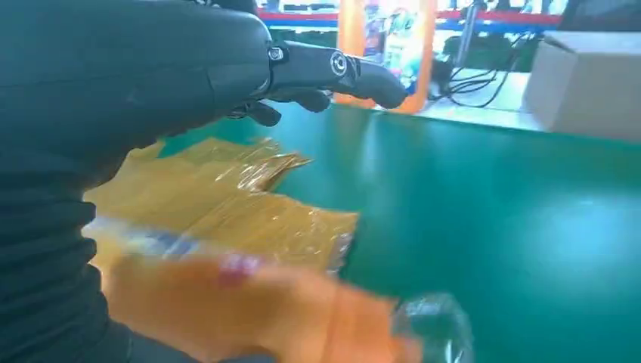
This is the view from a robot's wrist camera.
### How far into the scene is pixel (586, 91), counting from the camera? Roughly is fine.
roughly 42 centimeters

